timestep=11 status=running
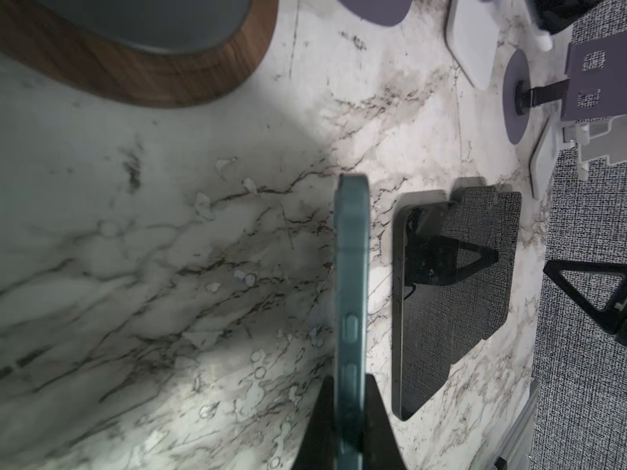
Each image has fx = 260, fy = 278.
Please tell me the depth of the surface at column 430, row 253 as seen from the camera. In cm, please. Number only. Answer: 17.4
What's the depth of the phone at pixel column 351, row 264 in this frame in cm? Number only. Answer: 6.2
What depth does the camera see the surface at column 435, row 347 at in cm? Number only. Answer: 19.4
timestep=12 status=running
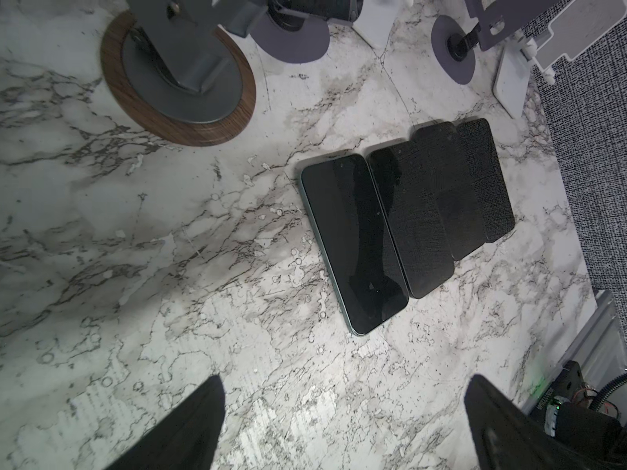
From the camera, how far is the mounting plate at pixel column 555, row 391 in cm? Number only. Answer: 32.2
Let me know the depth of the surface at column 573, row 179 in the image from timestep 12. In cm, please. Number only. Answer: 45.5
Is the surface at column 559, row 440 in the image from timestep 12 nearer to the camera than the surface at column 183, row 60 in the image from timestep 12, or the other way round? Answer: surface at column 183, row 60 in the image from timestep 12
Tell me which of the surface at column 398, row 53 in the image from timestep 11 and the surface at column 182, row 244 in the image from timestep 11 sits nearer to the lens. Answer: surface at column 182, row 244 in the image from timestep 11
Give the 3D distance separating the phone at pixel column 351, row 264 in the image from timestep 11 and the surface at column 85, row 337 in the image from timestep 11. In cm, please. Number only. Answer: 8.3
